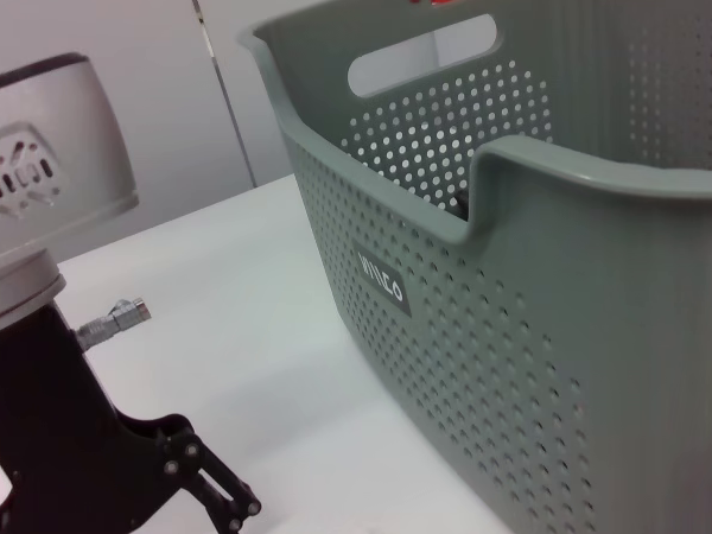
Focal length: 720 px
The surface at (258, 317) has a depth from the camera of 20.4 inches.
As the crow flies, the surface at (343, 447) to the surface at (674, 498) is 8.3 inches.
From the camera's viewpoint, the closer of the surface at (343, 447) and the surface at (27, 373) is the surface at (27, 373).
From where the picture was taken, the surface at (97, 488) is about 10.9 inches away.
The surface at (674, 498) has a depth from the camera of 7.8 inches.
